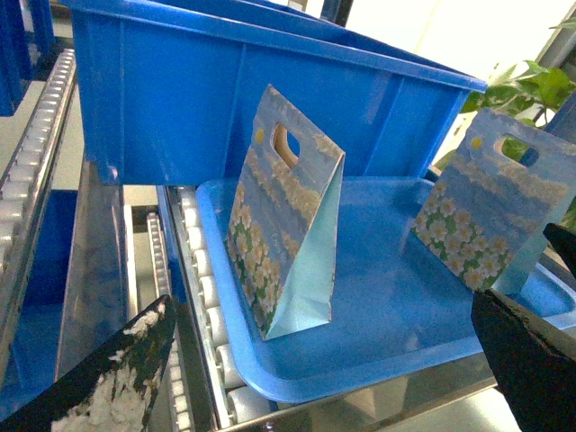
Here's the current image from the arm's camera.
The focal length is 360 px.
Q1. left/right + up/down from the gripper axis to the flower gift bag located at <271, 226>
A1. Move the gripper 1.0 in to the left and 2.6 in down.

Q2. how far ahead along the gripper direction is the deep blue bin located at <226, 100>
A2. The deep blue bin located at <226, 100>: 11.6 in.

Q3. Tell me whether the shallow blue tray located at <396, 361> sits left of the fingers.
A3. nope

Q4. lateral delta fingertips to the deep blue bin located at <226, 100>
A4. About 3.0 in to the left.

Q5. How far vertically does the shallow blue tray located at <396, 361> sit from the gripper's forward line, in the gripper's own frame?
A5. Shift 5.2 in down to line up.

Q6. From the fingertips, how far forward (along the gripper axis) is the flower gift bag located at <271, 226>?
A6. 6.0 in along the approach axis.

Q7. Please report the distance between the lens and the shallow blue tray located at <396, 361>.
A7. Somewhere near 9.5 in.

